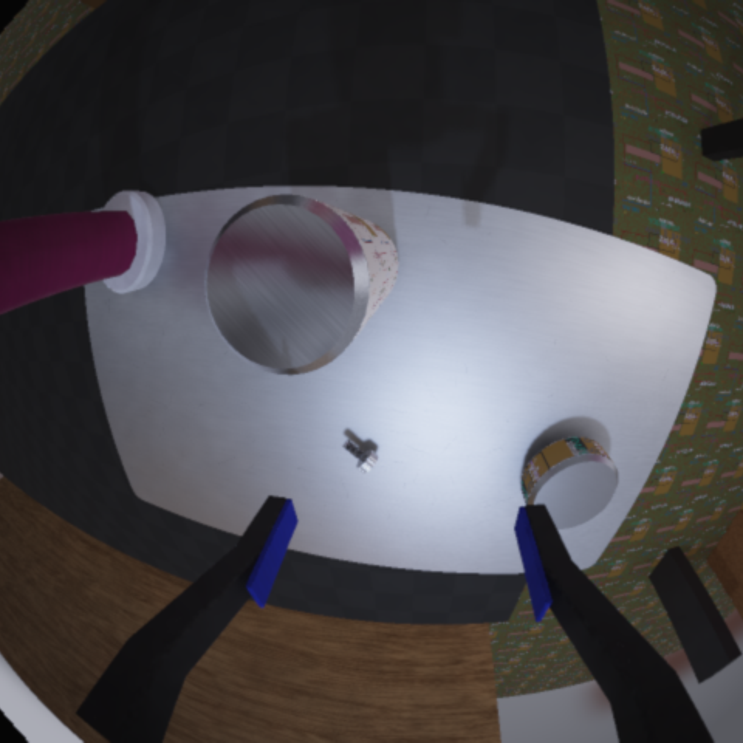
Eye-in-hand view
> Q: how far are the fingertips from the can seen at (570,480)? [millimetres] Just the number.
191
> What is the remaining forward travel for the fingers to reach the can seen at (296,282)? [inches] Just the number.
1.2
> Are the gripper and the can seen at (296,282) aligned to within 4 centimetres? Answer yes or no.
No.
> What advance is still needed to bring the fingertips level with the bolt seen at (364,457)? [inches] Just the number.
5.5
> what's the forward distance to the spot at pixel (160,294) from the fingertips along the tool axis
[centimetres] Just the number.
15.1
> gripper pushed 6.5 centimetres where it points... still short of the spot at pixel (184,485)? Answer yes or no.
Yes.
